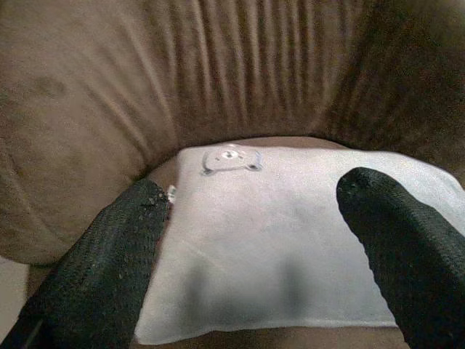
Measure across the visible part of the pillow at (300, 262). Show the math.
True size ≈ 20.2 cm
Opposite edges: (300, 149), (300, 325)
Size in pixels = 325 − 149 = 176 px
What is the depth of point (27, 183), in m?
0.265
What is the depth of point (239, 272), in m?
0.259
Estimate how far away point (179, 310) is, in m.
0.253
